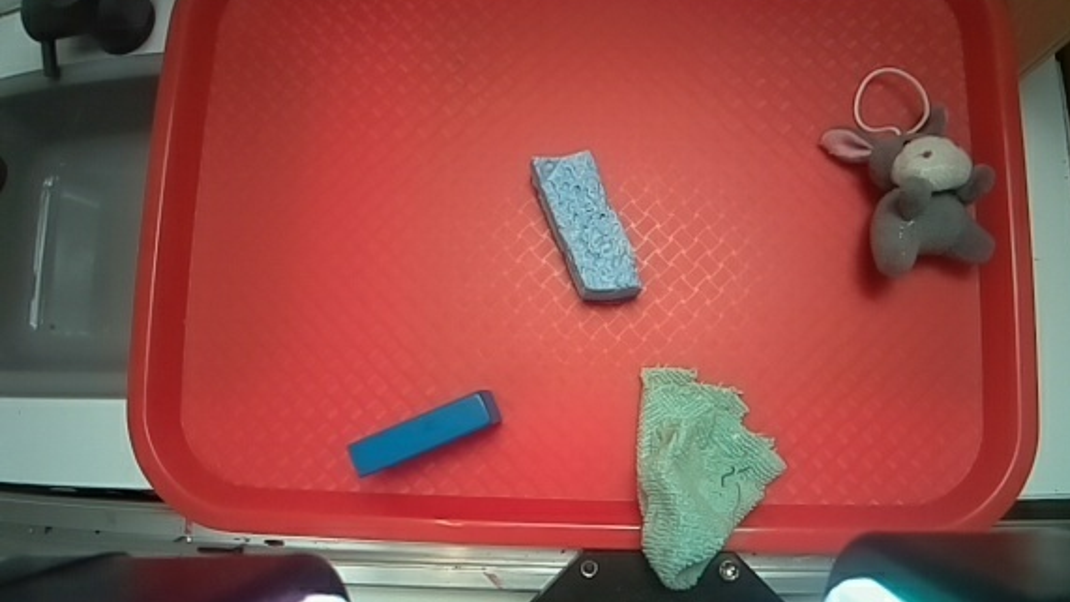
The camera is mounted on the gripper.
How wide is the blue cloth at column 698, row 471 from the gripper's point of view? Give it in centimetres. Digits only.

6.4

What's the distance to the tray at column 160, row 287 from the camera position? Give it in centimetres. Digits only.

28.2

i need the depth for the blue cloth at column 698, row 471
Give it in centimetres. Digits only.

26.8

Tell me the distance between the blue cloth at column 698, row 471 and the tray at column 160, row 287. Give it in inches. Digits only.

10.3

